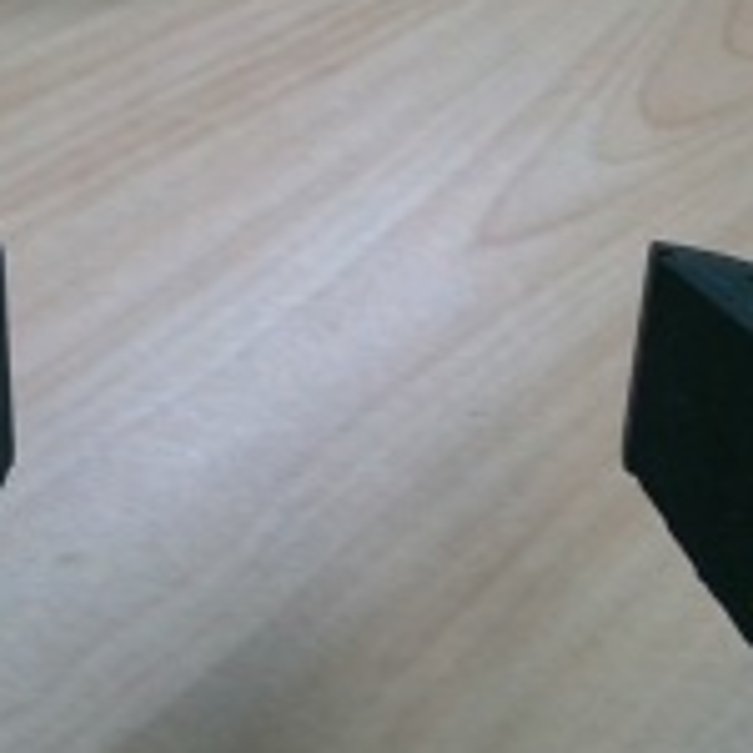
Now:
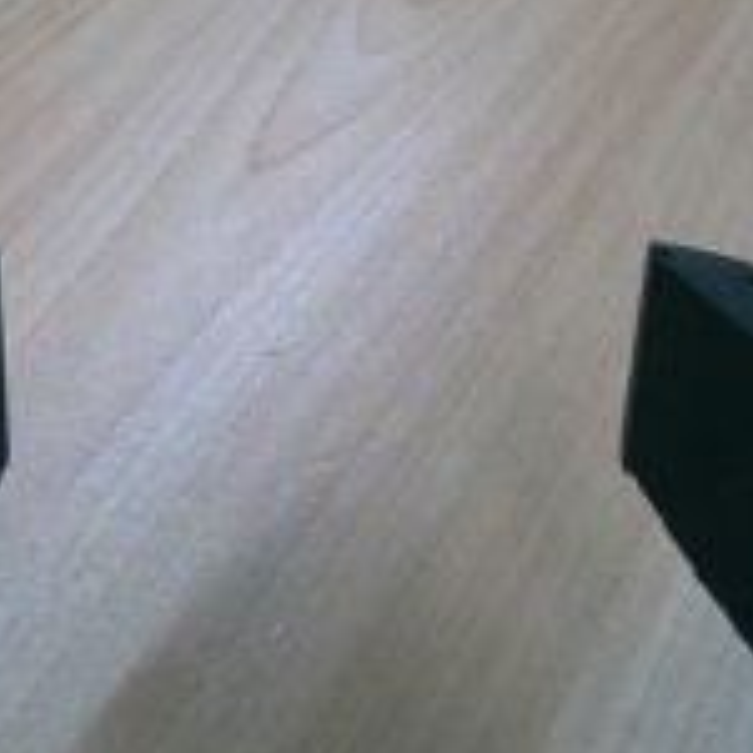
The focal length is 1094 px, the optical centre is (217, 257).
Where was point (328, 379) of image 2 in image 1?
[527, 450]
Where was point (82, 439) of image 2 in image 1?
[293, 448]
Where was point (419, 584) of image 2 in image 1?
[588, 658]
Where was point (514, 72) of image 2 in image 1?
[739, 210]
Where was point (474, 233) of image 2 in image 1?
hidden
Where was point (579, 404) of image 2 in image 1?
out of view
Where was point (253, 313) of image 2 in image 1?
[465, 373]
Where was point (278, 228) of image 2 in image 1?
[498, 301]
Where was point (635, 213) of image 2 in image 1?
out of view
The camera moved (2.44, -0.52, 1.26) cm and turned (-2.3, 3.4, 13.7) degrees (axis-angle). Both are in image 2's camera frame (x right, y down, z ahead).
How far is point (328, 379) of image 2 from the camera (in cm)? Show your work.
In image 1: (527, 450)
Lens distortion: small
With the camera's turn undone = (527, 450) rotated by (2.3, -3.4, -13.7) degrees = (488, 333)
Parallax in x = 488 - 328 = 160 px
Pixels from centre = 488 - 217 = 271 px
Depth = (focal length * move right - pixels from centre * move ahead) / parallax = (1094 * 2.44 - 271 * 1.26) / 160 = (2669.36 - 341.46) / 160 = 2327.9 / 160 = 14.5 cm
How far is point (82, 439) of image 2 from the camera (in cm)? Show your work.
In image 1: (293, 448)
Lens distortion: small
With the camera's turn undone = (293, 448) rotated by (2.3, -3.4, -13.7) degrees = (266, 387)
Parallax in x = 266 - 82 = 184 px
Pixels from centre = 266 - 217 = 49 px
Depth = (focal length * move right - pixels from centre * move ahead) / parallax = (1094 * 2.44 - 49 * 1.26) / 184 = (2669.36 - 61.74) / 184 = 2607.62 / 184 = 14.2 cm
